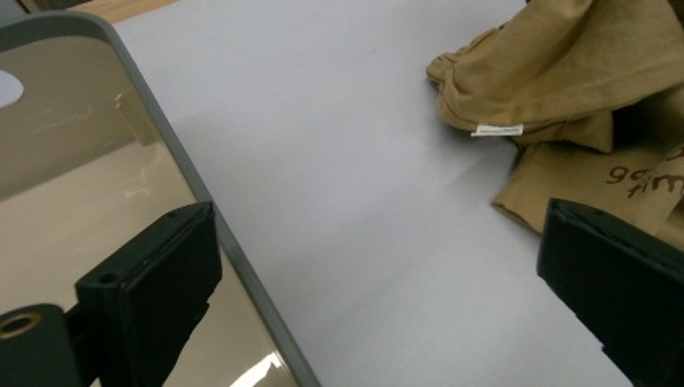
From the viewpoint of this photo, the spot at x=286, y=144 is 9.6 in away.
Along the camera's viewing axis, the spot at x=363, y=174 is 9.1 in out.
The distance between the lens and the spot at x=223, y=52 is 11.7 in.
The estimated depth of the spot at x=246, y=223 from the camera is 8.4 in.
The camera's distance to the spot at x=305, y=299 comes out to 7.4 in.
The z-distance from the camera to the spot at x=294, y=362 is 3.5 in.
